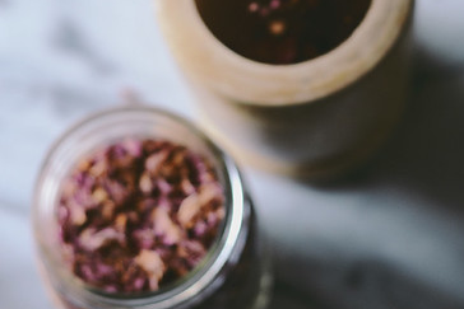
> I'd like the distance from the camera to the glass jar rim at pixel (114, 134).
20.1 inches
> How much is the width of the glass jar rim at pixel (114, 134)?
2.8 inches
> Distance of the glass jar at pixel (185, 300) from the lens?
18.3 inches
